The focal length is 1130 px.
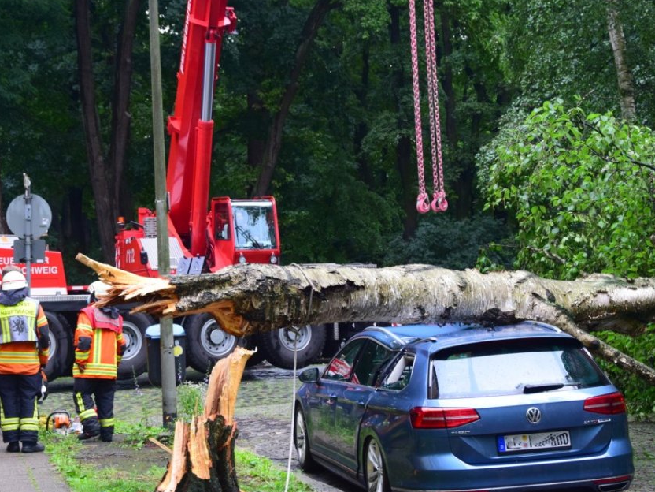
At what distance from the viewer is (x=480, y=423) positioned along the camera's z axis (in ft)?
25.9

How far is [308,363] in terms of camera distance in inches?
822

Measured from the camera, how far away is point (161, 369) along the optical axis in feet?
40.7

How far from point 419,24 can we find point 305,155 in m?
5.62

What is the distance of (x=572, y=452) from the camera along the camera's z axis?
808cm

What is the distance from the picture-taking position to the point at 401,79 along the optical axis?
3815 cm

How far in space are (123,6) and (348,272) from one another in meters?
26.2

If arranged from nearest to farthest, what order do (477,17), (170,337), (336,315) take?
(336,315)
(170,337)
(477,17)

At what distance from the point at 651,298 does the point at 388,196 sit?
105 ft

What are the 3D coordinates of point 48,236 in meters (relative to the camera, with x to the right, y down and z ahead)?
(-8.76, -0.28, 35.17)

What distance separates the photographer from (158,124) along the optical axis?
13.3m

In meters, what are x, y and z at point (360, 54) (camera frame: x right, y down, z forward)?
(1.13, -6.50, 38.36)

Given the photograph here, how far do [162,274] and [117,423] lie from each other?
2.37 m

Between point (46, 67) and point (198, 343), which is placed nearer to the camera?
point (198, 343)

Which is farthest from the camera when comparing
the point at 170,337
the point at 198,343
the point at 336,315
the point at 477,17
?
the point at 477,17

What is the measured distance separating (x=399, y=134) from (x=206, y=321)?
18206 millimetres

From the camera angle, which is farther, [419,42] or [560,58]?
[419,42]

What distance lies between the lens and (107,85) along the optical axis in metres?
34.7

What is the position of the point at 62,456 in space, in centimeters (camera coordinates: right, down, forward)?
(-258, 204, 1087)

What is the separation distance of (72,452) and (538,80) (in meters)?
13.9

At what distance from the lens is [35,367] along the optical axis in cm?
1139

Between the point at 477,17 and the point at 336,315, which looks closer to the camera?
the point at 336,315

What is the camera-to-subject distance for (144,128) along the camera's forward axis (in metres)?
36.8
